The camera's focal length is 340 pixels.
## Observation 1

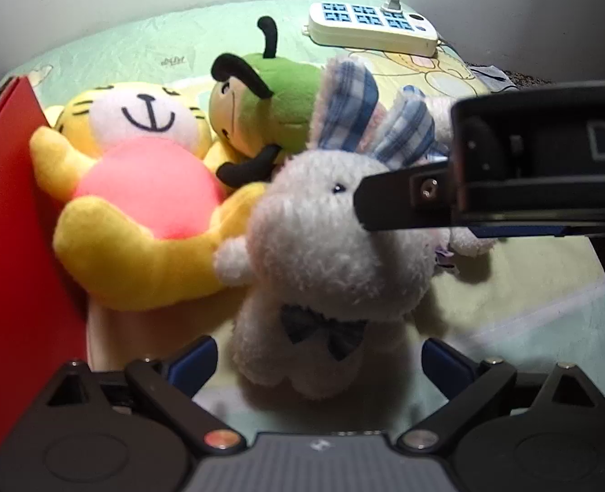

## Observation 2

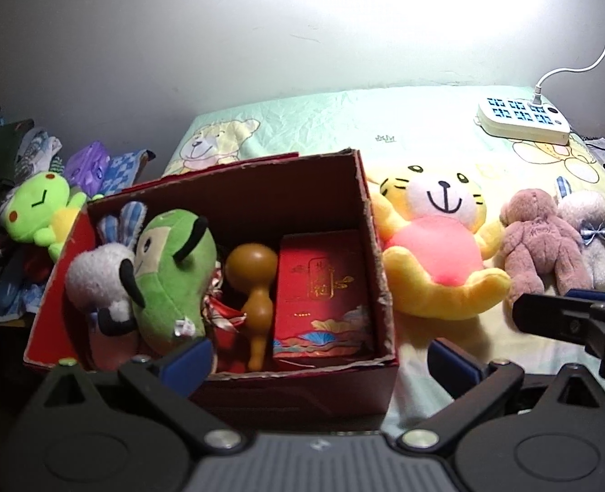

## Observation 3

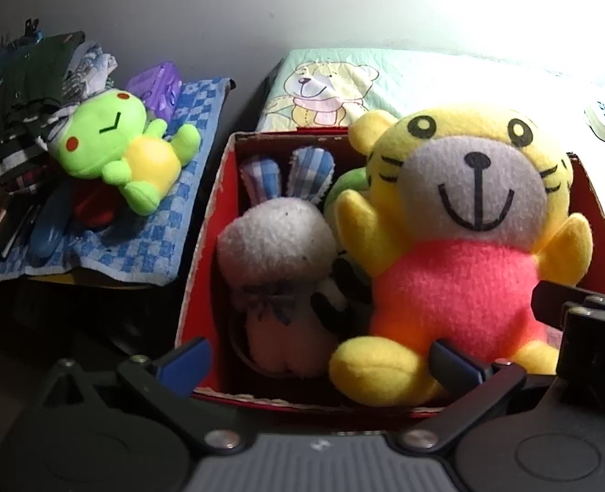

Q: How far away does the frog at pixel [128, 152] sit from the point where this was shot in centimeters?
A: 35.5 cm
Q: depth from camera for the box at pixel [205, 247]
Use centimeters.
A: 20.1 cm
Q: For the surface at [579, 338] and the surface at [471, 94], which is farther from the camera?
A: the surface at [471, 94]
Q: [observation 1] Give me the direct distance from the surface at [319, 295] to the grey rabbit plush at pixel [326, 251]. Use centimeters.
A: 1.6 cm
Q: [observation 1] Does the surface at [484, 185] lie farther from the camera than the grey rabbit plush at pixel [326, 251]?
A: nope
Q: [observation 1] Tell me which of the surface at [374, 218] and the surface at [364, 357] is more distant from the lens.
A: the surface at [364, 357]
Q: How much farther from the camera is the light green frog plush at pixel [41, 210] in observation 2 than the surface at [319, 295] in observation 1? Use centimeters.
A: 28.9 cm
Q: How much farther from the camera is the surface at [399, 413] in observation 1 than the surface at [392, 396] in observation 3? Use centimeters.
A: 4.1 cm
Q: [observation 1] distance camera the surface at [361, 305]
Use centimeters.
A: 11.5 cm
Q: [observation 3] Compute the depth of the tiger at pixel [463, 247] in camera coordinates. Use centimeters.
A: 13.7 cm
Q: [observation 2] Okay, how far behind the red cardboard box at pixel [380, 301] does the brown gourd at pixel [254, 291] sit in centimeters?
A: 13.1 cm
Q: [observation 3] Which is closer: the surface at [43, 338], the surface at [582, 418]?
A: the surface at [582, 418]
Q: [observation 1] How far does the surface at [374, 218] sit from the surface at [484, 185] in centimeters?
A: 4.8 cm
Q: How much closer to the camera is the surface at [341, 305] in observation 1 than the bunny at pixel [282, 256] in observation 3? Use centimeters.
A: 7.6 cm
